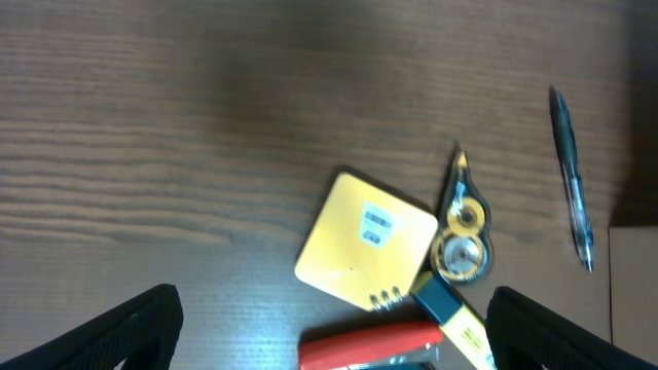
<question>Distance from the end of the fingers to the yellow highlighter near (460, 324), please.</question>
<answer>about 184 millimetres</answer>
